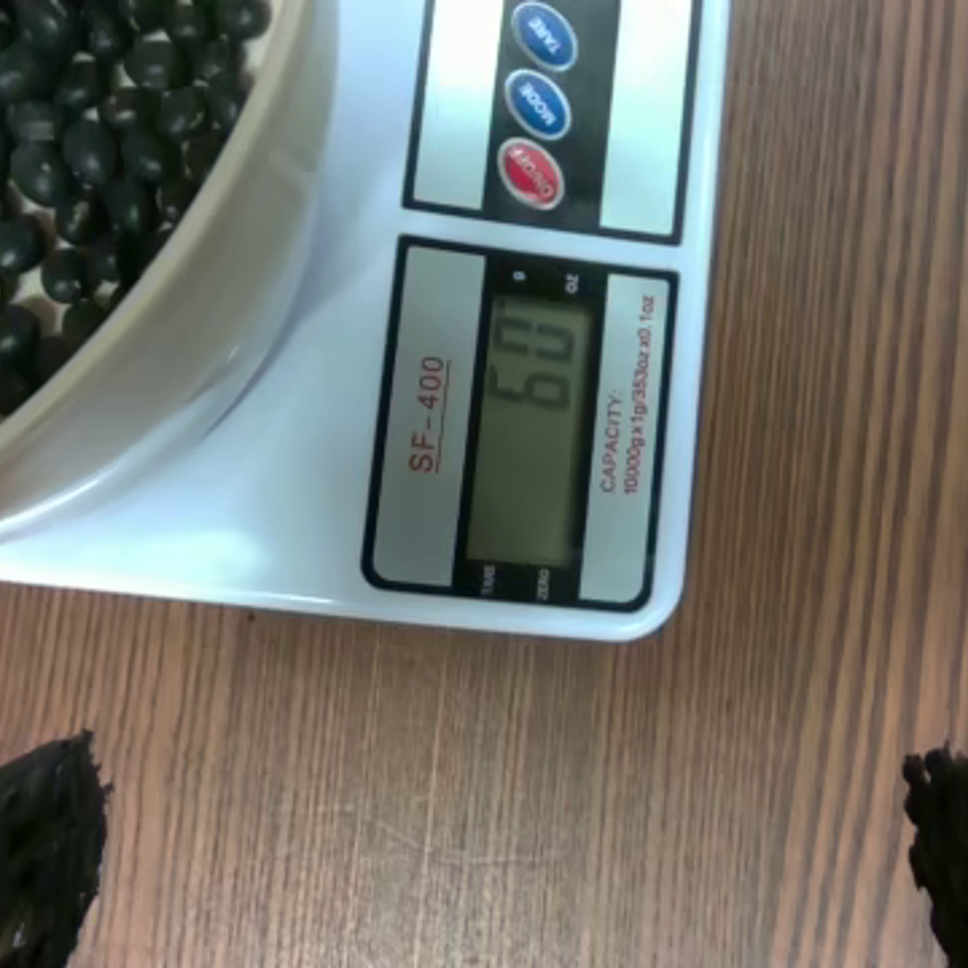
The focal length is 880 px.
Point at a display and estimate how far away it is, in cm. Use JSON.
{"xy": [531, 453], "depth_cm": 16.7}
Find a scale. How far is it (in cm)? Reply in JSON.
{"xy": [439, 474], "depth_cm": 16.5}
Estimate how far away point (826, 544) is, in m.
0.184
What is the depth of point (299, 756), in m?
0.181
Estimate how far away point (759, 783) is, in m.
0.181
